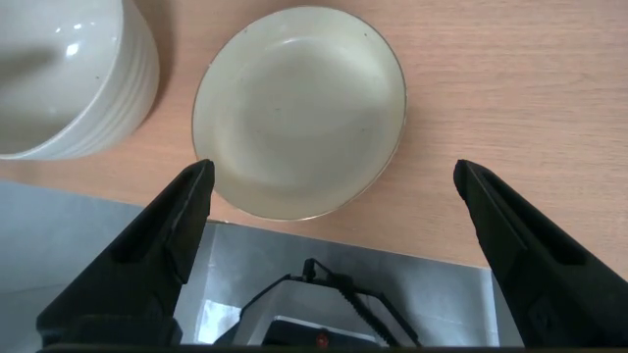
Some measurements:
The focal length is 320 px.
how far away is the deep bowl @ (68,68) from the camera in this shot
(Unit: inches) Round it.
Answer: approximately 11 inches
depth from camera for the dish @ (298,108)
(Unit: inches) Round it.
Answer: approximately 9 inches
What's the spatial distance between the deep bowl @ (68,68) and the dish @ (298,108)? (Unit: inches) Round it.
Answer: approximately 9 inches
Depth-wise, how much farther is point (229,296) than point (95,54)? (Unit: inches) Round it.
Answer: approximately 31 inches
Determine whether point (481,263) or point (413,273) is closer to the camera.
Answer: point (481,263)
